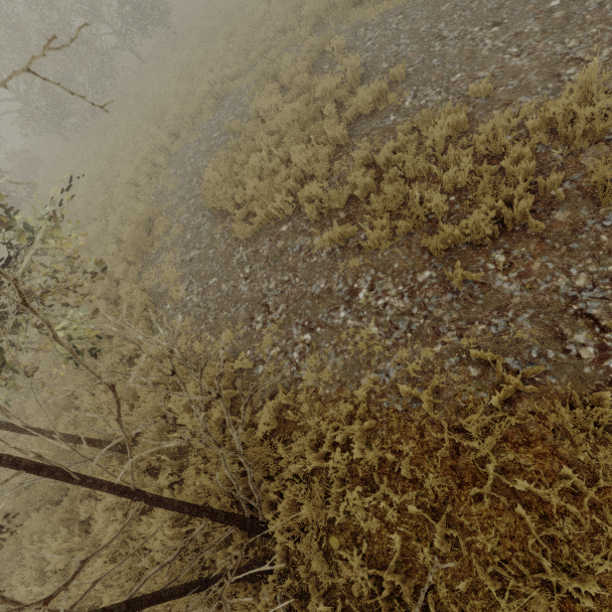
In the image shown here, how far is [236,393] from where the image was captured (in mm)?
5887

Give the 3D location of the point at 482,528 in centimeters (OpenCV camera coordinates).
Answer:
(190, 240, 343)

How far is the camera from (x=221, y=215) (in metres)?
9.14

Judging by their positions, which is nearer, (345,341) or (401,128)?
(345,341)

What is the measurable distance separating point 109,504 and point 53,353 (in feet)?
20.2

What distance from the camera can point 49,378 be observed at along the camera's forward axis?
9062 millimetres

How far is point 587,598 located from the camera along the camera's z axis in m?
2.80

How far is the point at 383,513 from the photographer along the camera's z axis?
12.9 ft

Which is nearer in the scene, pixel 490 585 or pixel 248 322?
pixel 490 585

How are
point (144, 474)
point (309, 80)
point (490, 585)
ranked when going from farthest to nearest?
point (309, 80) → point (144, 474) → point (490, 585)

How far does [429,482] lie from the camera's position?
12.1ft

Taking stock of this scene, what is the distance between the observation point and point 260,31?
1422cm

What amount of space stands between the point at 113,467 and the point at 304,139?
8.48m

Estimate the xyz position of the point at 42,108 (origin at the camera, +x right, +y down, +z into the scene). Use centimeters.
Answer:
(-1571, -1178, 1940)

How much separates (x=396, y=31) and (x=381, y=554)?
12.0 metres

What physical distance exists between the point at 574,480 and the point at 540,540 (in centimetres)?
70

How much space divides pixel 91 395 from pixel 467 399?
8589mm

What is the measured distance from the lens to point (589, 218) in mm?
4392

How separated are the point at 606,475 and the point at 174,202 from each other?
12.1 metres

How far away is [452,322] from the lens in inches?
182

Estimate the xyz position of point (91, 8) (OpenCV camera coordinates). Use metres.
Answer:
(-11.75, -16.24, 17.89)

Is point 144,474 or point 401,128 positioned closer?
point 144,474

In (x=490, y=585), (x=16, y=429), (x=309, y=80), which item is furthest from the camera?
(x=309, y=80)
